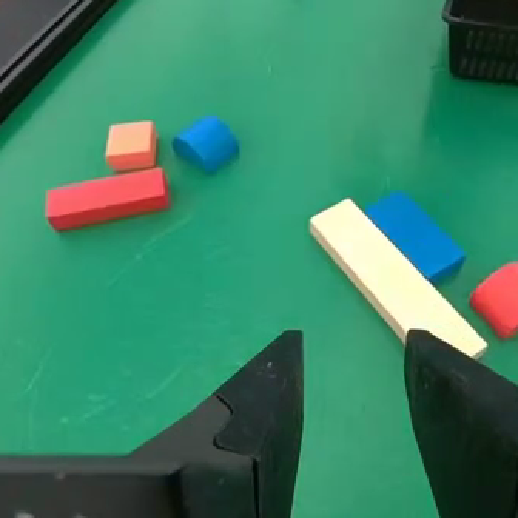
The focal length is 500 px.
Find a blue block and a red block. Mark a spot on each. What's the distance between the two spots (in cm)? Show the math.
Blue block: at (398, 216), depth ≈ 29.5 cm
Red block: at (514, 299), depth ≈ 25.7 cm
Gap across the image ≈ 7.1 cm
Depth gap = 29.5 - 25.7 = 3.8 cm
Total distance = √(gap across the image² + depth gap²) = √(7.1² + 3.8²) = 8.1 cm
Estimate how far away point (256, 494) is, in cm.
5.8
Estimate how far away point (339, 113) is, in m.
0.367
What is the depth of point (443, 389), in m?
0.083
